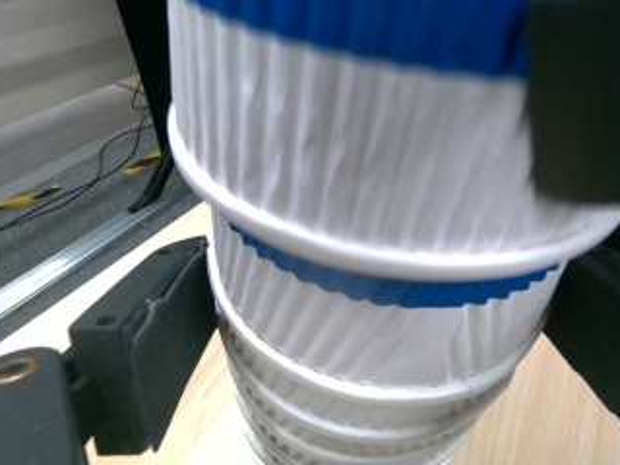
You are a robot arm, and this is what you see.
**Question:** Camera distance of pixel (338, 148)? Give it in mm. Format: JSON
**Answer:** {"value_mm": 47}

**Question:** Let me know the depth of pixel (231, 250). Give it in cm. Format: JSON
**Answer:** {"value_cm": 7.1}

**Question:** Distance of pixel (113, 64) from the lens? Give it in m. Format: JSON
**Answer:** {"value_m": 1.589}

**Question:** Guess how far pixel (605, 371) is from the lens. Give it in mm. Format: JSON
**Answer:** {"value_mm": 73}

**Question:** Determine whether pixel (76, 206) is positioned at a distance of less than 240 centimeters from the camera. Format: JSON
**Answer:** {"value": true}

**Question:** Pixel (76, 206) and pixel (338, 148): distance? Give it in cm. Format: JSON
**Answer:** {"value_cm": 165.1}

